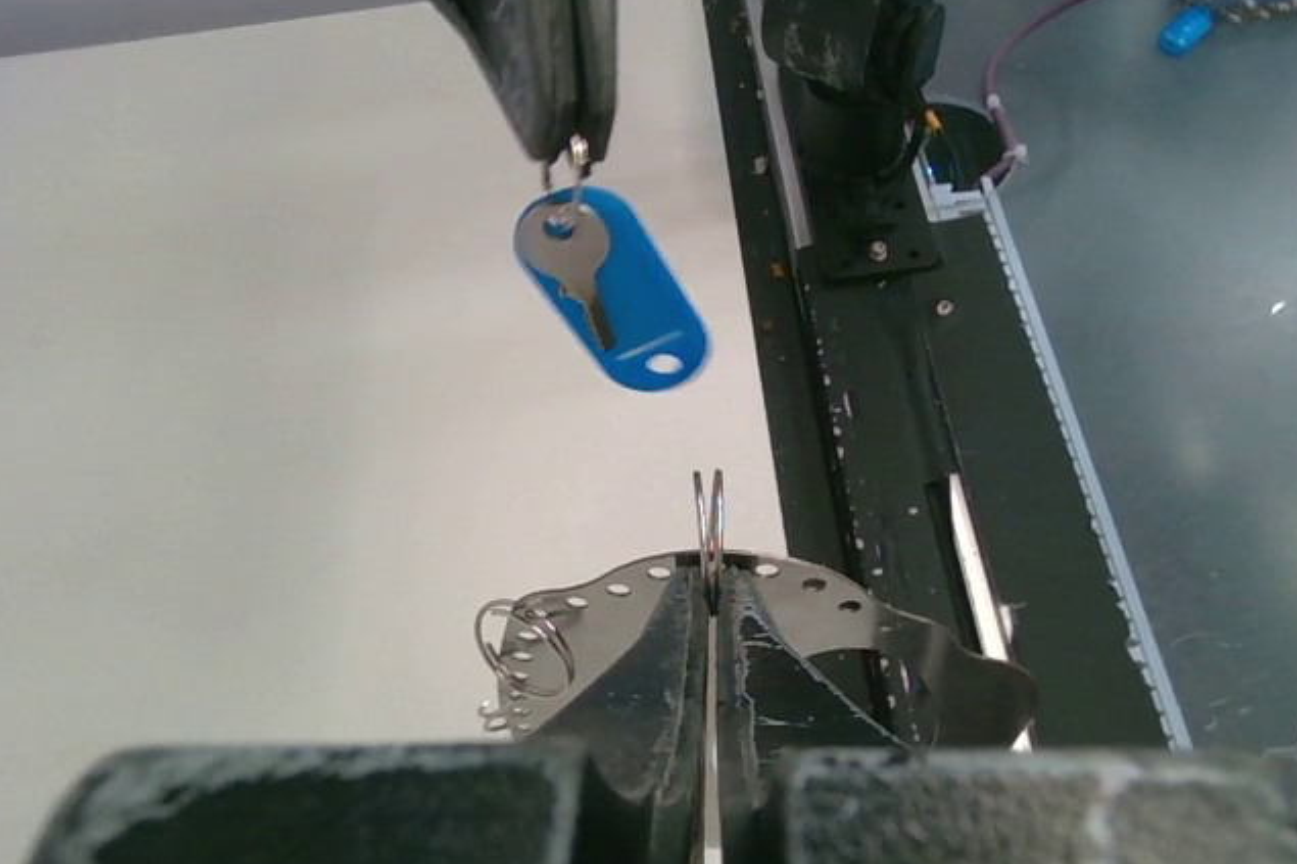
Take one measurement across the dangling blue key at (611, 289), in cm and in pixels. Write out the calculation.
Real size: about 2.1 cm
Opposite edges: (564, 321), (663, 255)
Size in pixels = sqrt((663 - 564)^2 + (321 - 255)^2) = 119 px
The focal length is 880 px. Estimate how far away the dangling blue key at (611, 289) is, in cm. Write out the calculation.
Depth = focal length * real size / size in pixels = 880 * 2.1 / 119 = 15.5 cm
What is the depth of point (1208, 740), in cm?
38.4
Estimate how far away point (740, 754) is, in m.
0.07
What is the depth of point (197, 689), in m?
0.43
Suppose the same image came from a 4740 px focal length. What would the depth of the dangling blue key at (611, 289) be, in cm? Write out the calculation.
Depth = focal length * real size / size in pixels = 4740 * 2.1 / 119 = 83.6 cm
